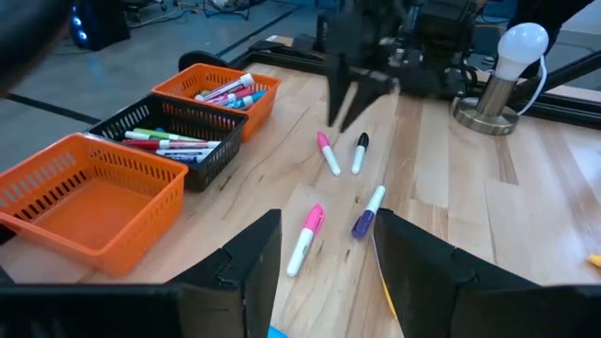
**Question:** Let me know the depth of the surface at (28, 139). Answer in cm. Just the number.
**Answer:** 179.1

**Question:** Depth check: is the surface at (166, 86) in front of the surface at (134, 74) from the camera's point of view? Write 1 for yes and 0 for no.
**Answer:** 1

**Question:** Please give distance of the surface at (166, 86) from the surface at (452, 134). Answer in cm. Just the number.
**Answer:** 43.6

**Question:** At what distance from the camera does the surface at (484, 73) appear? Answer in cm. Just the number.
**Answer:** 61.8

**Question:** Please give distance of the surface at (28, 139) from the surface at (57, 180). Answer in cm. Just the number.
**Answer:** 202.3

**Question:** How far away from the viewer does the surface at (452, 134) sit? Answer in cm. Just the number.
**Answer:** 47.2

